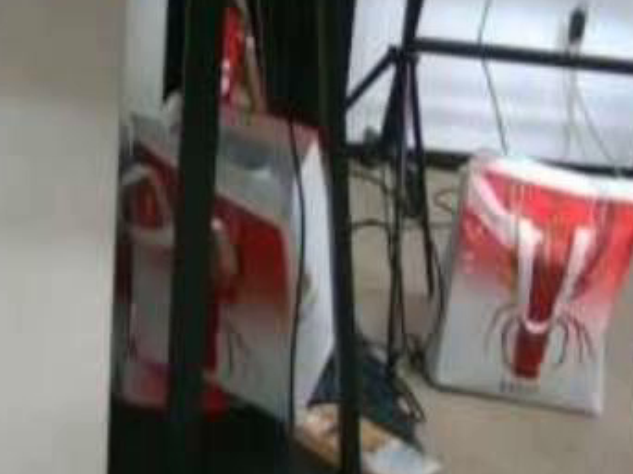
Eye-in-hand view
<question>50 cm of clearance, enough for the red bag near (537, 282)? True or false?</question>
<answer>True</answer>
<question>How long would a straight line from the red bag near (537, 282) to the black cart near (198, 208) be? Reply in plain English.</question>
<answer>The black cart near (198, 208) lies at a distance from the red bag near (537, 282) of about 74 cm.</answer>
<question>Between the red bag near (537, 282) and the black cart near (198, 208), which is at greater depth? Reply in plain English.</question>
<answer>Measured from the camera, the farther of the red bag near (537, 282) and the black cart near (198, 208) is the red bag.</answer>
